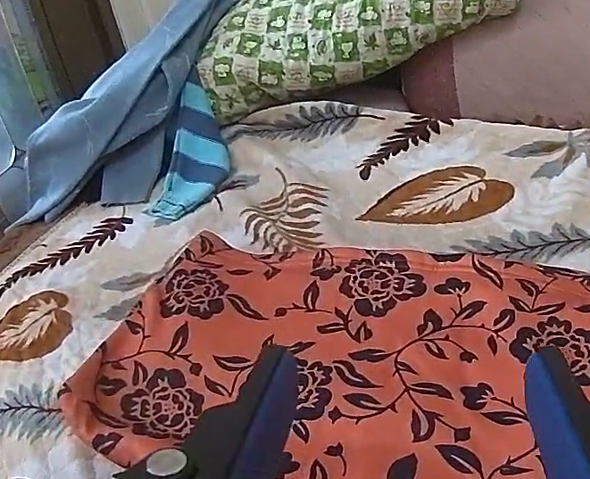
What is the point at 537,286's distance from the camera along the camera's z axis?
1.342 feet

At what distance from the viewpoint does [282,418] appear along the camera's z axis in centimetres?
10.7

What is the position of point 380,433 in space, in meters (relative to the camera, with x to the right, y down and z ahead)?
(0.053, 0.129, 0.344)

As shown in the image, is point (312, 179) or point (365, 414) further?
point (312, 179)

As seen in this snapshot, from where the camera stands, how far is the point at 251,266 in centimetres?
53.4

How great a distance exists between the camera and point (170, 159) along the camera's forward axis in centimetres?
76.8

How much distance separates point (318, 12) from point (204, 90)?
0.20 meters

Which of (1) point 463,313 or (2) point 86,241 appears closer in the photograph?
(1) point 463,313

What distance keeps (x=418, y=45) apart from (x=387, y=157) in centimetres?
17.3

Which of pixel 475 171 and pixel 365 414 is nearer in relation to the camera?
pixel 365 414

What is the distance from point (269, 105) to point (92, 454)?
54.5 centimetres

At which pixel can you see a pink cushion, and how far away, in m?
(585, 28), 0.595 m

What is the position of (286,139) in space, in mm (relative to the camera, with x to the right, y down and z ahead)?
(-14, -138, 756)

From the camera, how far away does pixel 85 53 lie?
1.20m

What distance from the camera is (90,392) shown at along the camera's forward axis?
0.43m

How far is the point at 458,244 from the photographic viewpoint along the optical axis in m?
0.51

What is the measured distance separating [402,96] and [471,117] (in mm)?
120

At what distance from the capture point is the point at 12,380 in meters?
0.51
